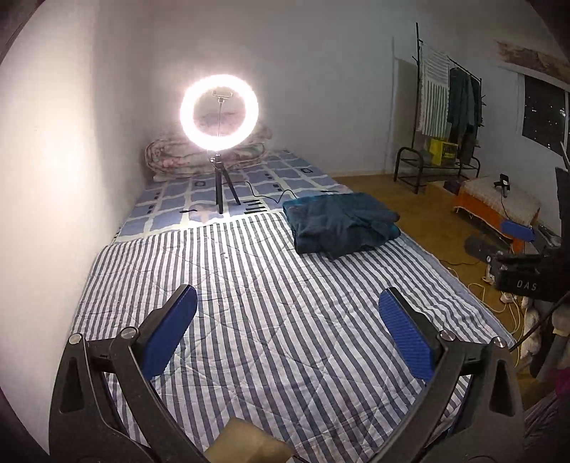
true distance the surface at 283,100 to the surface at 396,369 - 6.0 feet
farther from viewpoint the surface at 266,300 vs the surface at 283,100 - the surface at 283,100
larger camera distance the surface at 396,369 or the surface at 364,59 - the surface at 364,59
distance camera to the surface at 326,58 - 4.8 feet
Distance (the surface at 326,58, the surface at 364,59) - 1.4 feet
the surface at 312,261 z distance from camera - 1.7 feet
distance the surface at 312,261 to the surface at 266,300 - 0.5 feet
